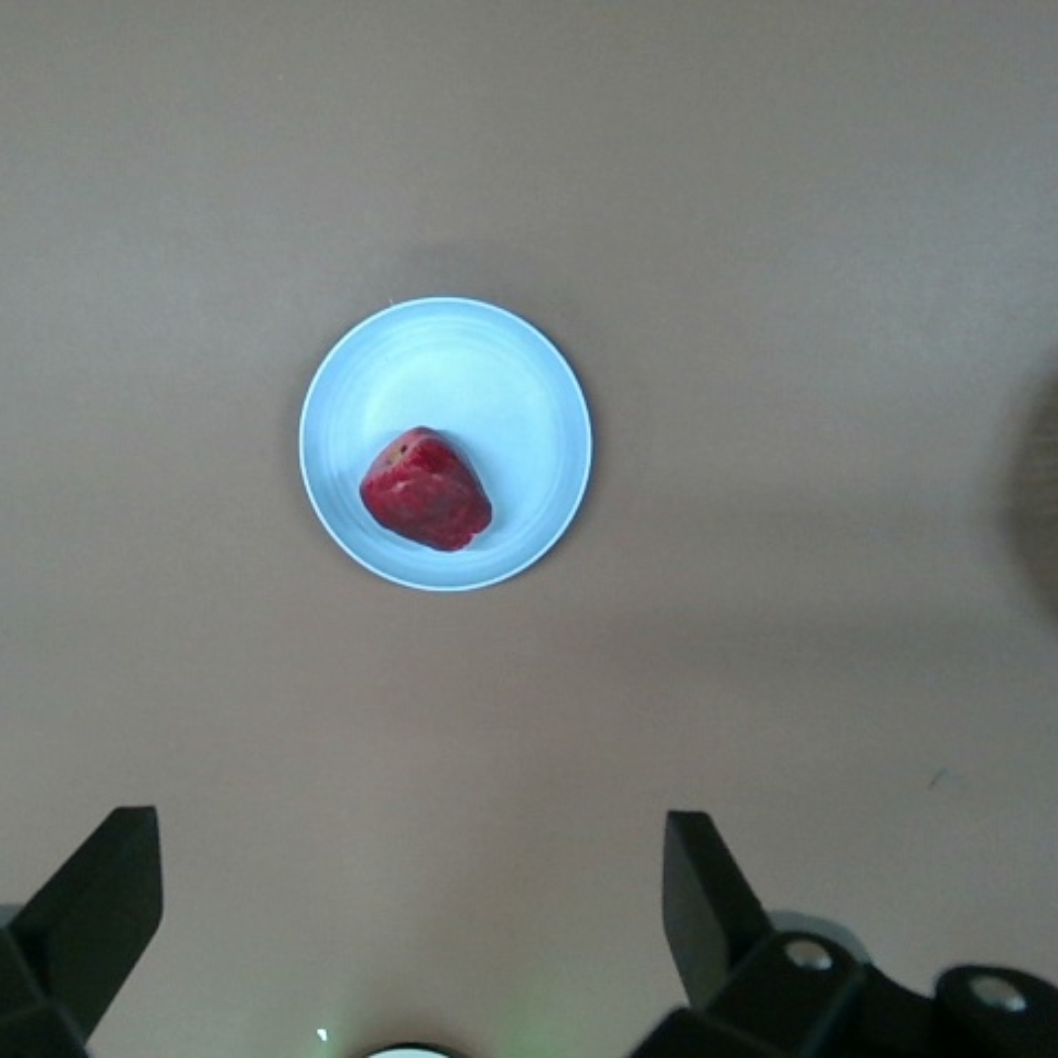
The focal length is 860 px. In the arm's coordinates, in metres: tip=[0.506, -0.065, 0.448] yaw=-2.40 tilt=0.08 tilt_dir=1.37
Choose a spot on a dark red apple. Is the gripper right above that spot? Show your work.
Dark red apple: pixel (422, 490)
Where the gripper would land: (492, 542)
Error right in the image ≈ -0.042 m
Error up in the image ≈ 0.041 m
Image right, in the arm's axes = (cos(yaw), sin(yaw)) = (cos(-2.40), sin(-2.40)) = (-0.737, -0.675)
Image up, in the arm's axes = (-sin(yaw), cos(yaw)) = (0.675, -0.737)
Move = error right × image right + error up × image up = -0.042 × (-0.737, -0.675) + 0.041 × (0.675, -0.737) = (0.059, -0.002) m
Goal = tip + move = (0.506, -0.065) + (0.059, -0.002) = (0.565, -0.067) m
Length of the move = √(0.059² + (-0.002)²) = 0.059 m
Lined up (within 0.02 m)? 0.059 ≥ 0.02, so no
